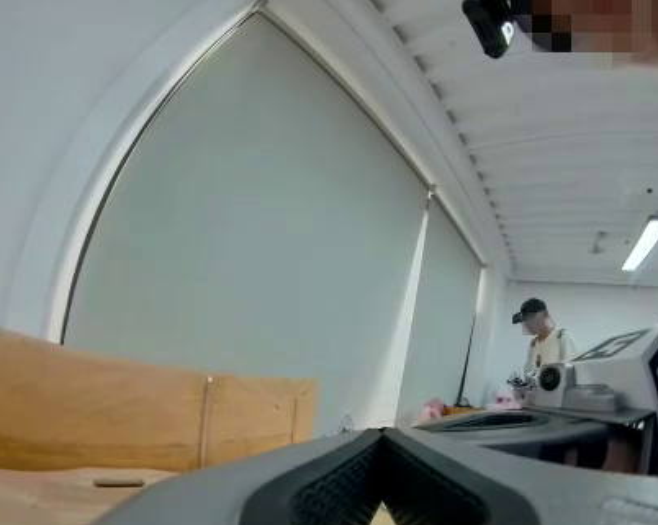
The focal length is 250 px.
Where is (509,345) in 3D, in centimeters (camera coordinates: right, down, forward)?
(256.3, 113.6, 276.6)

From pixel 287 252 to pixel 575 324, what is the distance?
156.26 inches

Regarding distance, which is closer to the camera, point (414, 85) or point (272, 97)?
point (272, 97)

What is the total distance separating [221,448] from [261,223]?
84.3 centimetres

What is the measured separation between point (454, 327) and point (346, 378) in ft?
5.268

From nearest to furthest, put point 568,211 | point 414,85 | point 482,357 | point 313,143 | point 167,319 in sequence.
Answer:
point 167,319, point 313,143, point 414,85, point 568,211, point 482,357

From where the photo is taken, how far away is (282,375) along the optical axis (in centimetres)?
106.2

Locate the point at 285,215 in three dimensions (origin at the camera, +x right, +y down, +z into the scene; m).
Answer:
(-0.198, -0.216, 1.164)

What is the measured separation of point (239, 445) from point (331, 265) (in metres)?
0.923

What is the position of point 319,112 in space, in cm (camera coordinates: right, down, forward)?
(-7.7, -83.8, 134.1)

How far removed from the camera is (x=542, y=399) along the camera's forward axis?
0.101 m

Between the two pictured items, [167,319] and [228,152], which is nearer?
[167,319]

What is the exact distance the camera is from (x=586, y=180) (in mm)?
1571

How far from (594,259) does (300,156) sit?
3.909 metres

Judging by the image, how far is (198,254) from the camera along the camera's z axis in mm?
890

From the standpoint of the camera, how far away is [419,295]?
74.78 inches

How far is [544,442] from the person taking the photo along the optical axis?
58mm

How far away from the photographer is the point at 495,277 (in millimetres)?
2898

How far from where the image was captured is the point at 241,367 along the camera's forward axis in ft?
3.090

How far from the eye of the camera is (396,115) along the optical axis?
1674 millimetres

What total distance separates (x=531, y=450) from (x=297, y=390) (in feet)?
2.869

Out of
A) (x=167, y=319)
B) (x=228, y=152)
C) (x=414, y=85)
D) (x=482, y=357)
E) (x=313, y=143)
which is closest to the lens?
(x=167, y=319)

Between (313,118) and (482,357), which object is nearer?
(313,118)
